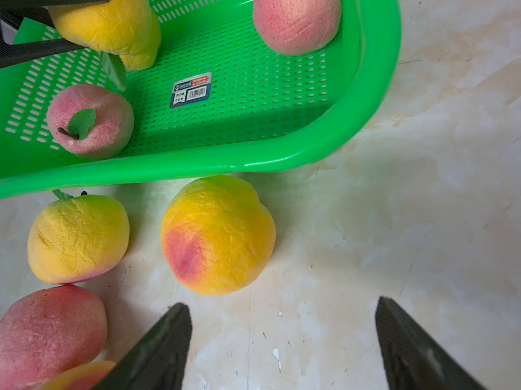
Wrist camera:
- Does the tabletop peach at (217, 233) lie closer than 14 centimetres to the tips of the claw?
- yes
